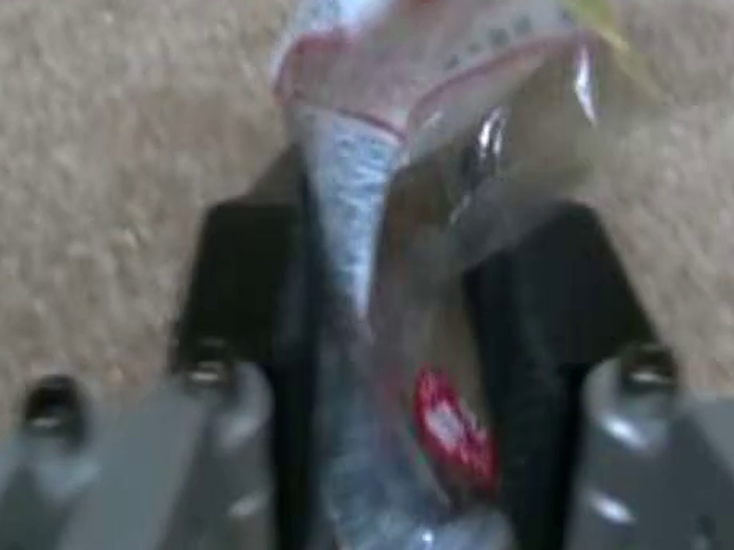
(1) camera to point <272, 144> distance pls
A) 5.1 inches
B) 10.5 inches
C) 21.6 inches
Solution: A) 5.1 inches
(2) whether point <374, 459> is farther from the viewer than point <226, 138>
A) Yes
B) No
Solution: B) No
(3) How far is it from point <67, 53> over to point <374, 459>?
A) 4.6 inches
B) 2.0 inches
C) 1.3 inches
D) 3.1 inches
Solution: D) 3.1 inches
